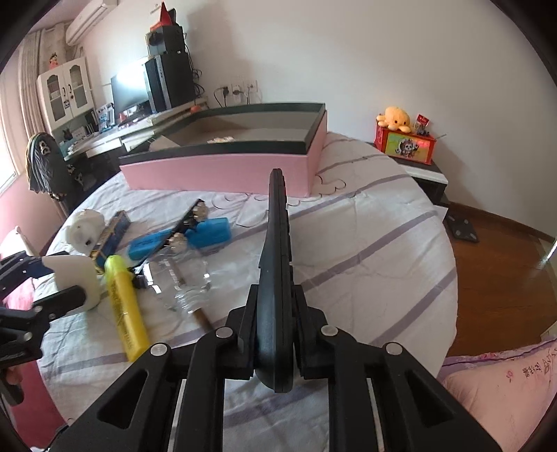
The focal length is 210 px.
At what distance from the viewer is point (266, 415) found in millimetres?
81

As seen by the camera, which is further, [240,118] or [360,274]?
[240,118]

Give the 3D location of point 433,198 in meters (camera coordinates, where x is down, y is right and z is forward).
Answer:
(-0.210, 0.845, 0.900)

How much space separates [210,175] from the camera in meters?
0.228

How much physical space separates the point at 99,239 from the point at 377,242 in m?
0.269

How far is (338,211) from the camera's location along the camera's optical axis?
0.191 m

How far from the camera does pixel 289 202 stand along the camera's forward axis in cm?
20.8

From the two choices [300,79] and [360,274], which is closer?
[360,274]

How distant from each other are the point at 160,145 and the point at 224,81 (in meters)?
1.198

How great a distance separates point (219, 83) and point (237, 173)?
4.435 ft

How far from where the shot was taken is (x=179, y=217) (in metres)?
0.212

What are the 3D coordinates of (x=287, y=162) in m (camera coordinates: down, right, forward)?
(-0.071, 0.012, 0.194)

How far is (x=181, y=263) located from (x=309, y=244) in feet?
0.327

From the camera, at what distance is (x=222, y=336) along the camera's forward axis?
0.072 metres

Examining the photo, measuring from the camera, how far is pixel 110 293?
0.425 feet

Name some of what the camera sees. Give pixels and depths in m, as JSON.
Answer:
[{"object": "pink box", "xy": [222, 170], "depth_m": 0.218}, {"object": "long black remote control", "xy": [277, 250], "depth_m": 0.099}, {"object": "round table", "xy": [365, 250], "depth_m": 0.153}]

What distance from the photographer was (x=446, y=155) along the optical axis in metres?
1.002

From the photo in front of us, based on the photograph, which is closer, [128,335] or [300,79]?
[128,335]
